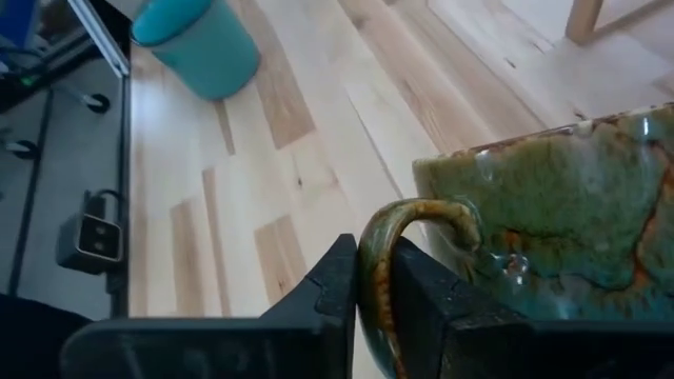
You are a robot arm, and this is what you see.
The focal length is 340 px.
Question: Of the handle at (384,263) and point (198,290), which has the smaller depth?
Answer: The handle at (384,263)

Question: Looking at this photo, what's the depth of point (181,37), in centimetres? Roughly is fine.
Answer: 34 centimetres

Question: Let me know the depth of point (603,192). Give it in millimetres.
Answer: 85 millimetres

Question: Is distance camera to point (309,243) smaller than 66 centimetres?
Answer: Yes

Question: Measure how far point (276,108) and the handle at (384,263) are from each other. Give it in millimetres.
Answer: 331 millimetres

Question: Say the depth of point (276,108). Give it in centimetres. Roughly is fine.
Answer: 39 centimetres

